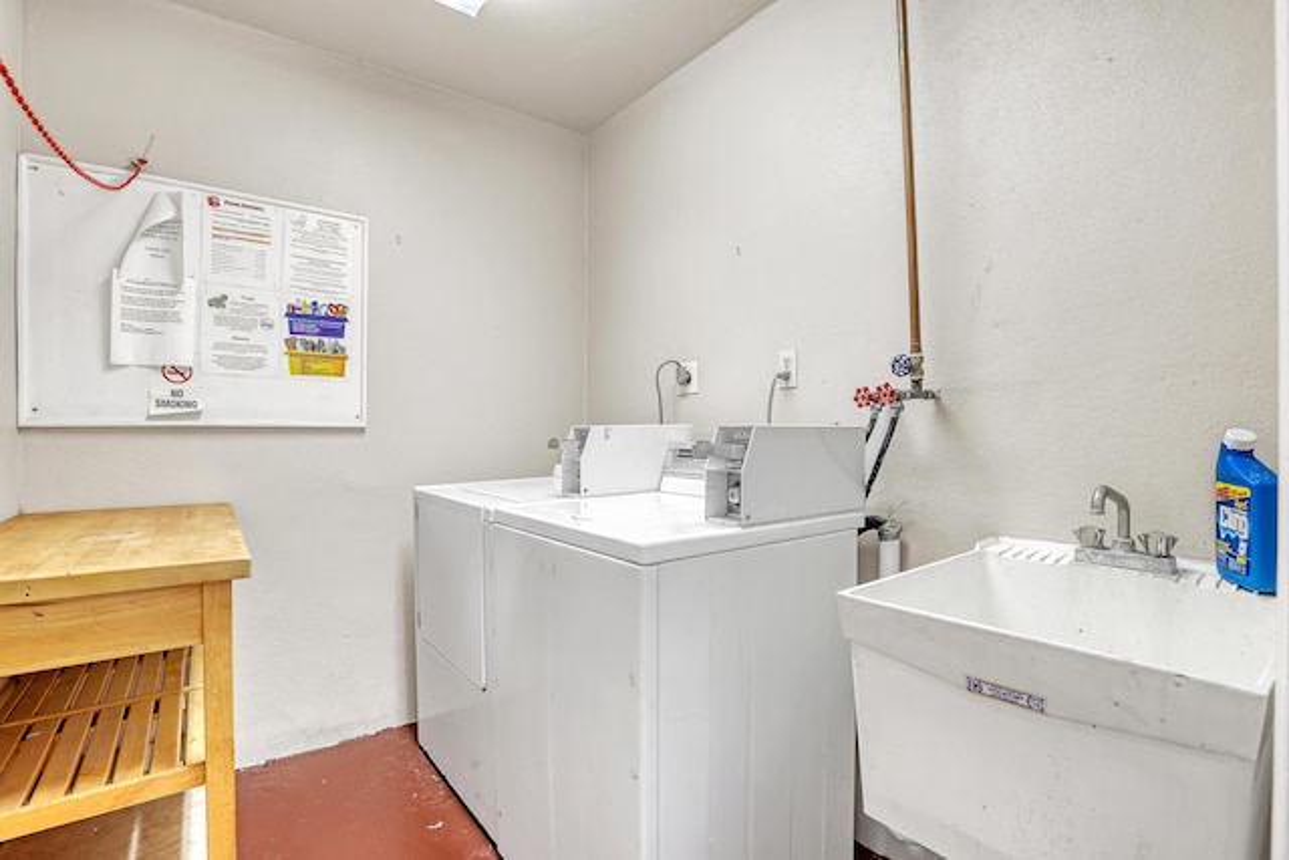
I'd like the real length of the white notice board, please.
3.8 ft
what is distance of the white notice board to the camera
7.6 ft
